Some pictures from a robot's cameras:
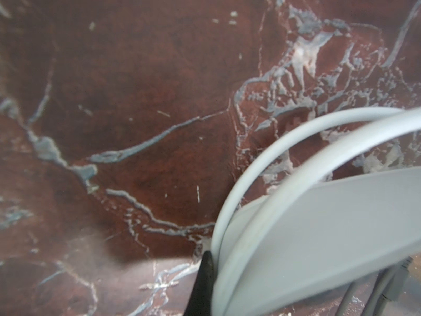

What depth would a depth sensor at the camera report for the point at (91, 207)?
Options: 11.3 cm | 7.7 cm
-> 7.7 cm
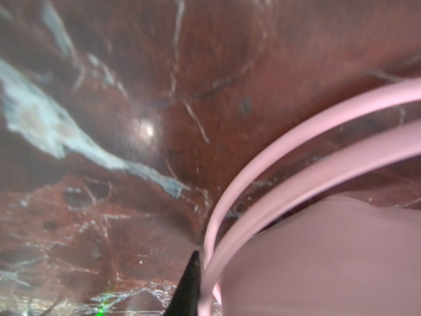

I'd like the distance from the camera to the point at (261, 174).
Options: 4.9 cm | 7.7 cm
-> 7.7 cm
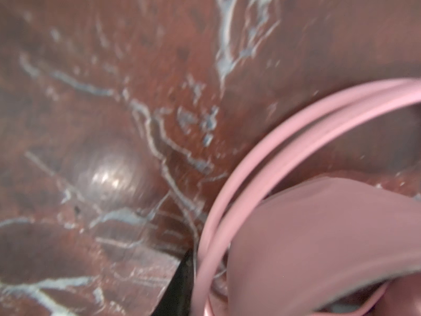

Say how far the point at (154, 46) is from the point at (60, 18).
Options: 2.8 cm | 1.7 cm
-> 2.8 cm
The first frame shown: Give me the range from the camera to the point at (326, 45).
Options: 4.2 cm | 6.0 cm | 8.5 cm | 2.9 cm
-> 8.5 cm
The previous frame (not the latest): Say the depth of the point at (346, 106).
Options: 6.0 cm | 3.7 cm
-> 6.0 cm
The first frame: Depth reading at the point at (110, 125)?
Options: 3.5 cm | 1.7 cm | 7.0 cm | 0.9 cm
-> 7.0 cm
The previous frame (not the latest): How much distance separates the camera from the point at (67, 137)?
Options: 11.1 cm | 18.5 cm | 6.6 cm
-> 6.6 cm
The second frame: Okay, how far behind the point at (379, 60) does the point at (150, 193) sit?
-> 2.8 cm
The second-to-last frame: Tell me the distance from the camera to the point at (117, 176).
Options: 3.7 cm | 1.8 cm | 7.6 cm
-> 7.6 cm
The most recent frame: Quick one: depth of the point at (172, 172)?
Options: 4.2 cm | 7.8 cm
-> 7.8 cm
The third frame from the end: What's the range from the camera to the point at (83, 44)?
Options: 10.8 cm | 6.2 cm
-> 6.2 cm
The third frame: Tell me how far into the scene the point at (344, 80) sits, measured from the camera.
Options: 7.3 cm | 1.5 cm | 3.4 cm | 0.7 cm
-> 7.3 cm
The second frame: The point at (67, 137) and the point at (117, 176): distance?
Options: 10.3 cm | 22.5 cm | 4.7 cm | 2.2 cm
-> 2.2 cm
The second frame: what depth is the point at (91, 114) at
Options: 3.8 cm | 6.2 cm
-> 6.2 cm
